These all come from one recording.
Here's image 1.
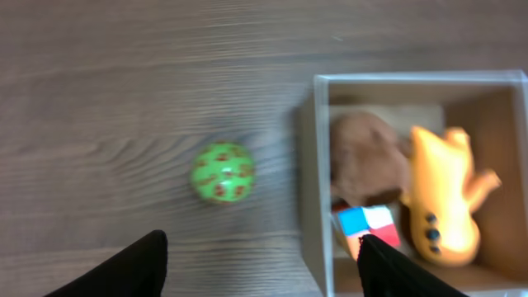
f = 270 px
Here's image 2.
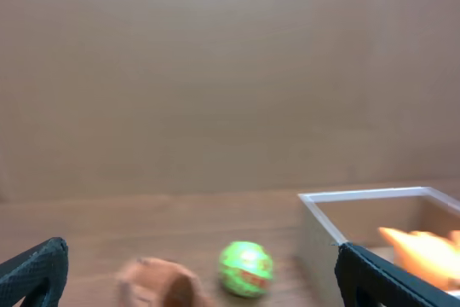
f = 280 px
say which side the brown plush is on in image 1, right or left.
Right
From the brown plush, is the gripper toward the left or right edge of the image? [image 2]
Right
